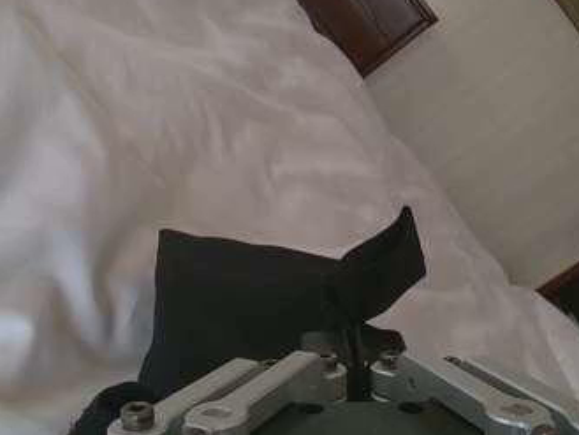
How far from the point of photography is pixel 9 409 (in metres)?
0.248

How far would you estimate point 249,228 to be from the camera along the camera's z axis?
540 millimetres

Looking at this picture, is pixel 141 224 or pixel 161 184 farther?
pixel 161 184

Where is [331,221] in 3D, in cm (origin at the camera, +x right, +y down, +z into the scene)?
(4.3, 0.3, 69.3)

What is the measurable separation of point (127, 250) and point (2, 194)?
0.239ft

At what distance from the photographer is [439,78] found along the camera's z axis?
3.498m

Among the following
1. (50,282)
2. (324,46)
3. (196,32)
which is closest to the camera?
(50,282)

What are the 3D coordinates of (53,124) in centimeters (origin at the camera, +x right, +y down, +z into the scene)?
(-11.9, -4.7, 35.1)

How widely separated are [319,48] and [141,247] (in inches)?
39.37

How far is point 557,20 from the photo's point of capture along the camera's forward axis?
131.23 inches

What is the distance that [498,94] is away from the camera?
3492mm

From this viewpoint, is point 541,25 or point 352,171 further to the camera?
point 541,25

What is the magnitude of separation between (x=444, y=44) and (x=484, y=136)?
52.4 cm

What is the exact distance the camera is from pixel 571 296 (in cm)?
367.8

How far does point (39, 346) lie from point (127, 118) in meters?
0.201

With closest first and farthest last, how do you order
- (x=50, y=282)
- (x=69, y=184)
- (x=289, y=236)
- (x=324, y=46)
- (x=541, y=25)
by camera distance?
(x=50, y=282), (x=69, y=184), (x=289, y=236), (x=324, y=46), (x=541, y=25)

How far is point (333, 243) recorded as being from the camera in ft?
2.168

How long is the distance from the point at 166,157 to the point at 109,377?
200 mm

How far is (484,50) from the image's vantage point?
3424 millimetres

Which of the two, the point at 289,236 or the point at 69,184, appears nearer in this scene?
the point at 69,184

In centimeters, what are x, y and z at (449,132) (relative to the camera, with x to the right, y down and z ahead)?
(83.9, -44.4, 359.0)

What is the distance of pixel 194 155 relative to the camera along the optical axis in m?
0.517

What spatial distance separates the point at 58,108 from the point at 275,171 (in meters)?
0.303
